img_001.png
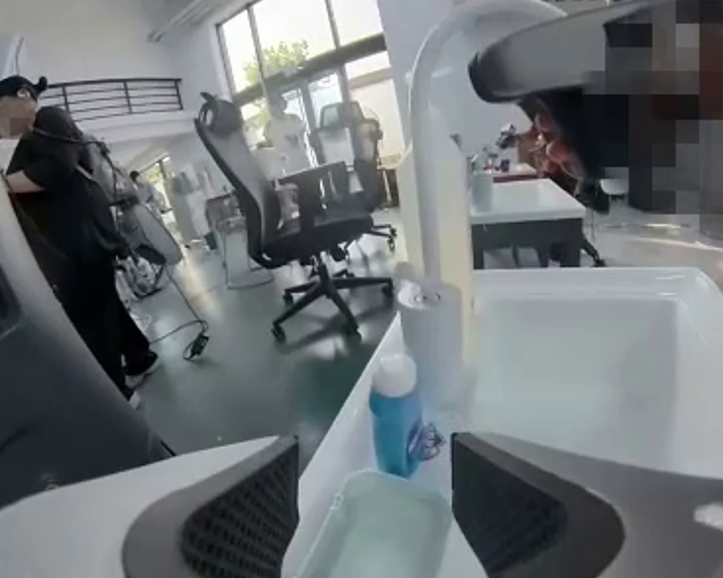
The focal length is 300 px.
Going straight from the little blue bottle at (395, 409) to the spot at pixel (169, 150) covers 645.1 centimetres.
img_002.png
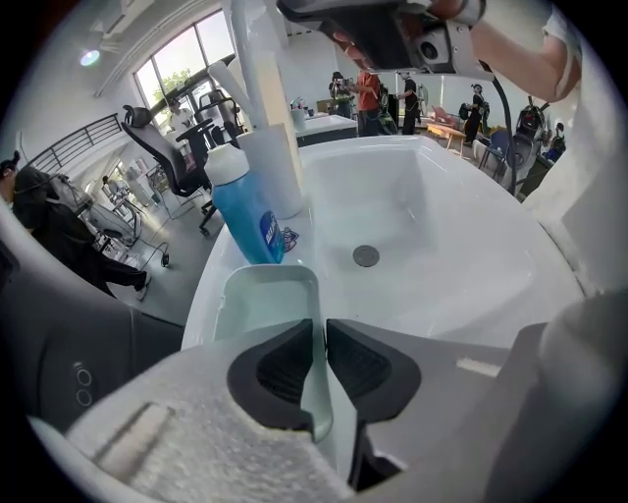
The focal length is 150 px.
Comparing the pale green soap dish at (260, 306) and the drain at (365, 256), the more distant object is the drain.
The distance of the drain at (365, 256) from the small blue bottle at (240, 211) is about 29.2 centimetres.
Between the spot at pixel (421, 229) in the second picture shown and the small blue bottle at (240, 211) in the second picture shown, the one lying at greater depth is the spot at pixel (421, 229) in the second picture shown.
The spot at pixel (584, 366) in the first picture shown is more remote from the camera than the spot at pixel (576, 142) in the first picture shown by 25.8 centimetres.
